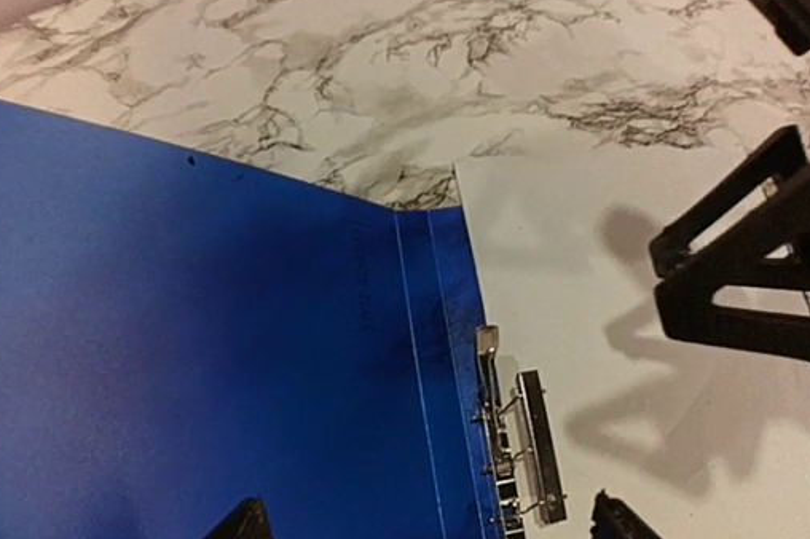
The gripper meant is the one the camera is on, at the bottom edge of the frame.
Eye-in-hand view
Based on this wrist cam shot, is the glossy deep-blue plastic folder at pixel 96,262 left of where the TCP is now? Yes.
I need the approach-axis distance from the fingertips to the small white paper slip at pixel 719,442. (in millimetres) 120 mm.
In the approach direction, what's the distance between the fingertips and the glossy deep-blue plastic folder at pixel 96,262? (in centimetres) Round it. 9 cm.
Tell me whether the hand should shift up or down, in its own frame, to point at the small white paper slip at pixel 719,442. Down.
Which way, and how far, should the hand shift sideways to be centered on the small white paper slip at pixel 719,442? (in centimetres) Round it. 15 cm to the right.
